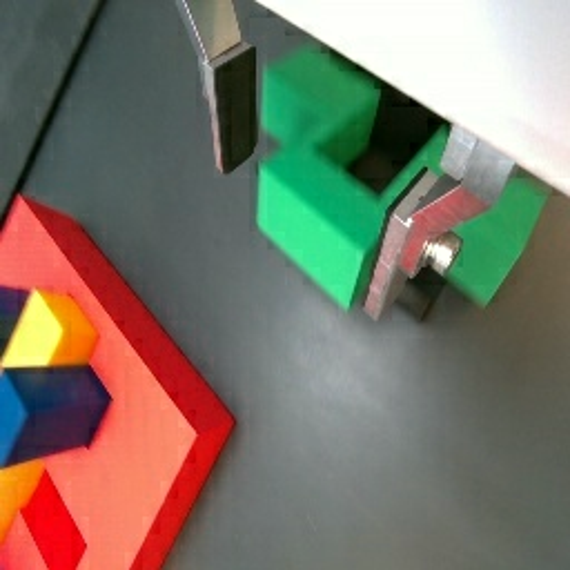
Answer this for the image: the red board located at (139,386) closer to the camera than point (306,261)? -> No.
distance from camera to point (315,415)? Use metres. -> Somewhere near 0.241 m.
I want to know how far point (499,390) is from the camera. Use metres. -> It's about 0.204 m away.
